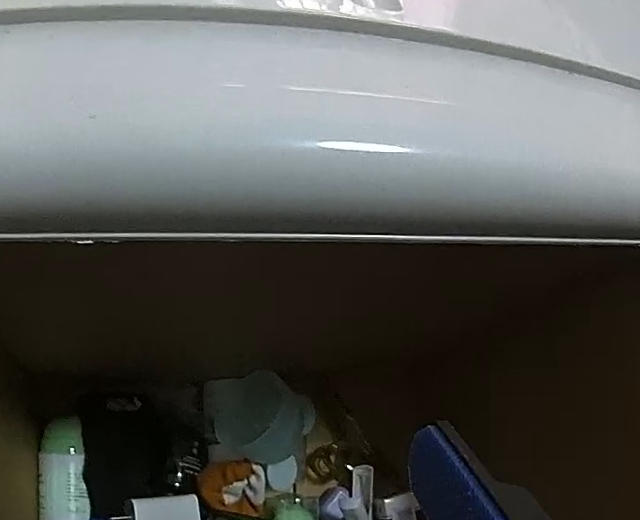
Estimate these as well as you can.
Estimate the distance from the camera to the surface at (106, 0).
Answer: 15.3 cm
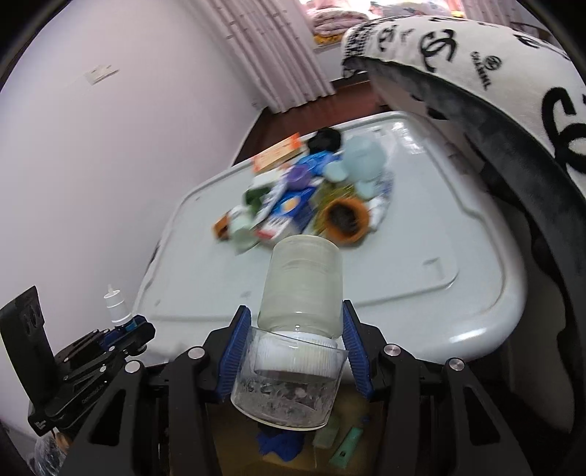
Estimate the distance from the camera to the surface at (360, 438).
Answer: 35.0 cm
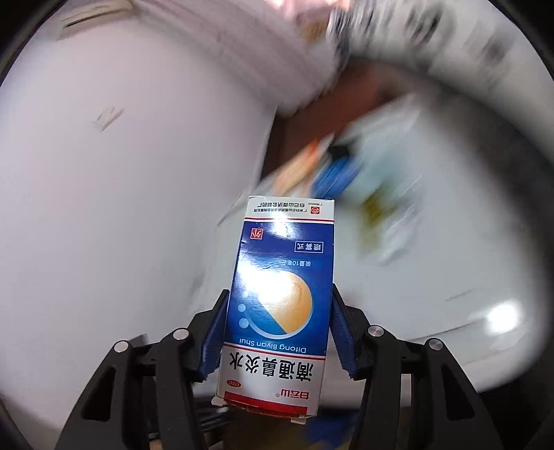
Estimate the distance from the camera to the surface at (125, 200).
Answer: 64.1 cm
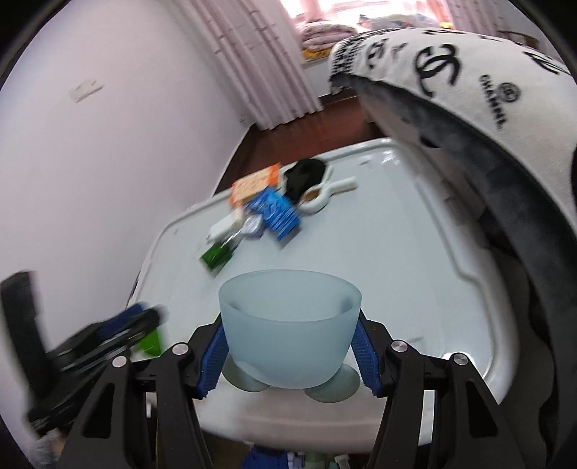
Estimate the distance from the camera to the surface at (153, 289).
Answer: 39.8 cm
